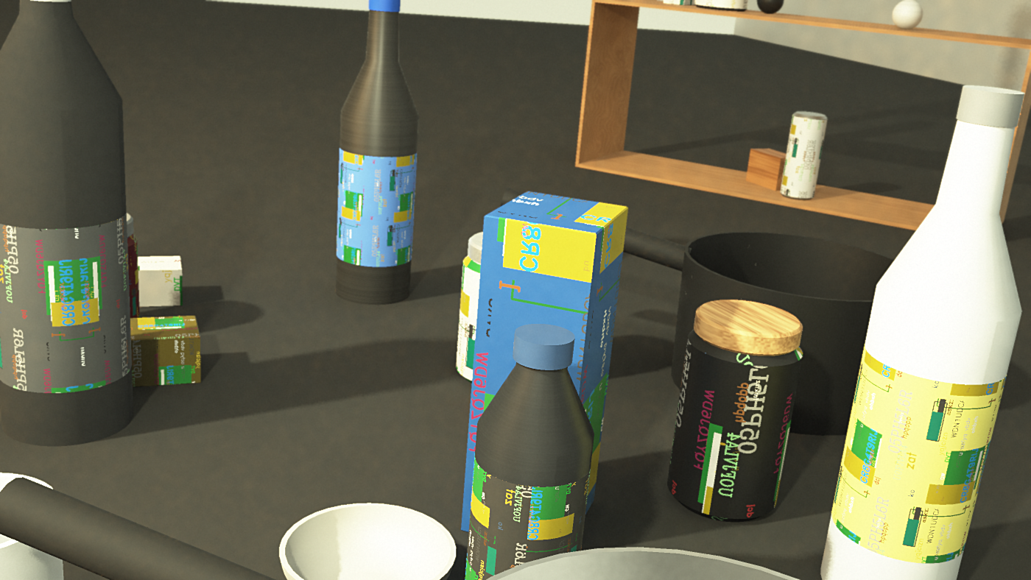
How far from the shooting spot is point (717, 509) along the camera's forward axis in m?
0.692

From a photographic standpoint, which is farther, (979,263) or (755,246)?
(755,246)

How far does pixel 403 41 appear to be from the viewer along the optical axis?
12.189ft

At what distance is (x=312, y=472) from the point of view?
71.8 centimetres

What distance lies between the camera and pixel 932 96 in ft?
11.130

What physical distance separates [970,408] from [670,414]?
317 millimetres

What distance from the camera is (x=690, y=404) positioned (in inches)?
27.17

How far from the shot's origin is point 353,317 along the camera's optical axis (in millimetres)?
1014

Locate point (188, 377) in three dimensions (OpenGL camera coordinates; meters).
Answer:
(-0.260, -0.070, -0.836)

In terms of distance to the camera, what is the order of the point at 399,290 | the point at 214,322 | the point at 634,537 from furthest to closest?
the point at 399,290
the point at 214,322
the point at 634,537

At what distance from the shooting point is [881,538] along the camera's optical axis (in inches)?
23.51

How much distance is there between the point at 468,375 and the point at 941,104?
8.993ft

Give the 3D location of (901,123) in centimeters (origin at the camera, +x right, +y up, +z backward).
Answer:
(99.4, 42.9, -270.7)

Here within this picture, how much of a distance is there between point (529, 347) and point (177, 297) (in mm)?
590

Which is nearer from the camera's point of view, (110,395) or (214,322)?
(110,395)

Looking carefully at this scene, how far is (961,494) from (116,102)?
0.572 meters

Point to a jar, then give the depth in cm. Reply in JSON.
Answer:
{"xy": [735, 409], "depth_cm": 67.0}

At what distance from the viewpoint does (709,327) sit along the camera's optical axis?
67.1 cm
